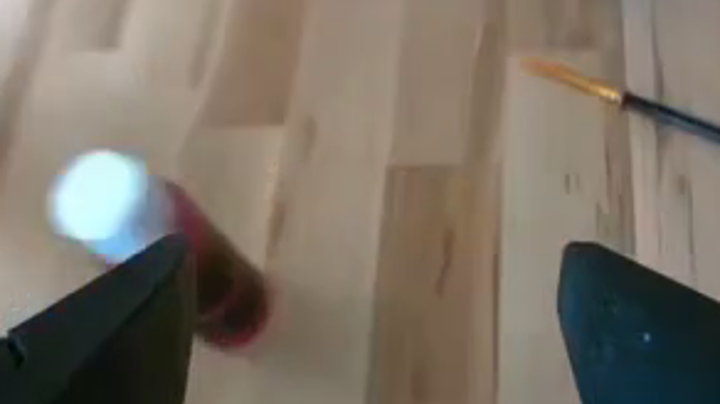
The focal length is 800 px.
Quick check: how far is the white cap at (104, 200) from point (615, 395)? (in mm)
Roughly 154 millimeters

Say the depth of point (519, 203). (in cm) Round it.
Roughly 29 centimeters

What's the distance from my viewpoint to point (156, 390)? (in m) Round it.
Roughly 0.09 meters

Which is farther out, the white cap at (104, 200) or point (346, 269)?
Point (346, 269)

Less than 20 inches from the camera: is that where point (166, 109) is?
Yes

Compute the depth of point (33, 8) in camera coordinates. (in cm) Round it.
Roughly 40 centimeters

